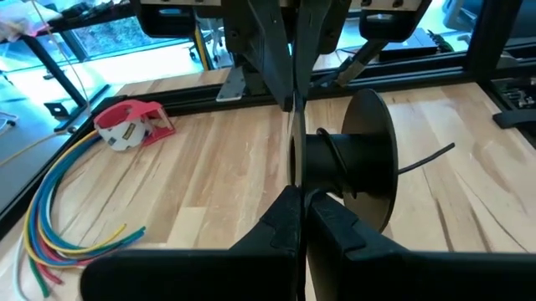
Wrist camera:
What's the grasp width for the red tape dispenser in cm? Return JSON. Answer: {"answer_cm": 11.8}
